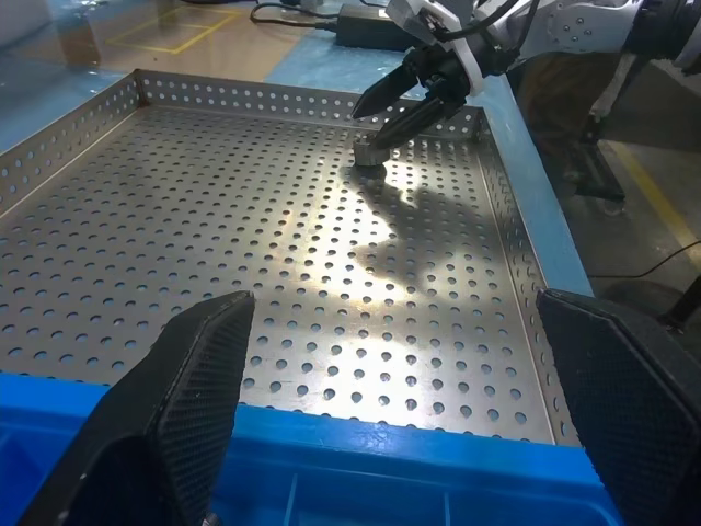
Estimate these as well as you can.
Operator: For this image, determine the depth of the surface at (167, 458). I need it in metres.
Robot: 0.061 m
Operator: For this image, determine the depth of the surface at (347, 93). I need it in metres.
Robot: 0.484 m
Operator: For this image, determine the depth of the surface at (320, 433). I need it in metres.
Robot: 0.154 m
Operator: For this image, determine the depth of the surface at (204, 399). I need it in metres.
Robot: 0.073 m
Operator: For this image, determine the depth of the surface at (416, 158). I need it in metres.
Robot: 0.437 m
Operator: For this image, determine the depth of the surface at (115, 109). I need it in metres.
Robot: 0.465 m
